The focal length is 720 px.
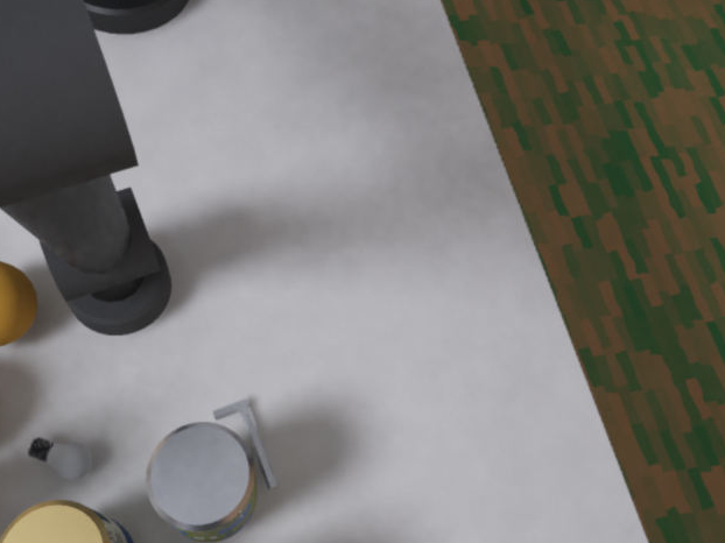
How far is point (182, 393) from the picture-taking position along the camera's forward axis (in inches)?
24.11

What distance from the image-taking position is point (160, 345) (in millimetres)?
627

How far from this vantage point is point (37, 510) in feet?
1.504

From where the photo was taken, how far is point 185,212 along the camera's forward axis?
0.685 metres

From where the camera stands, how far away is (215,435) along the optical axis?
0.493 m

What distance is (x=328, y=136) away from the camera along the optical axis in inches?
29.15

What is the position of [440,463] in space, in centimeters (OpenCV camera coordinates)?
(6.6, 16.4, 61.5)

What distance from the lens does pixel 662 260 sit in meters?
1.468

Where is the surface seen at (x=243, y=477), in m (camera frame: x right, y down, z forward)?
(-0.082, 0.140, 0.484)

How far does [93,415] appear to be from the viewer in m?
0.595

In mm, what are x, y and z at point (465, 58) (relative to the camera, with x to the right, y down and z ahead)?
(227, -470, 1626)

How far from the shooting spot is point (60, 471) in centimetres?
55.2
